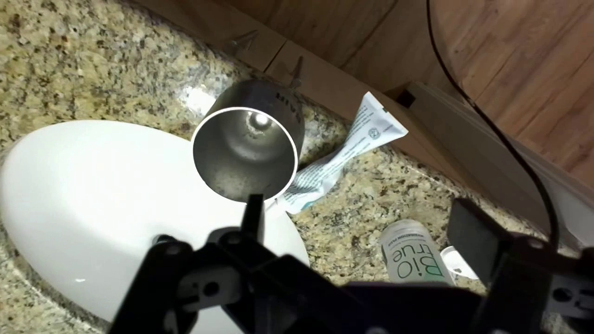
the cup near 245,155 camera distance - 35.2 cm.
camera depth of the surface at 390,80 - 116.9 cm.
distance camera to the surface at 417,41 - 111.3 cm.
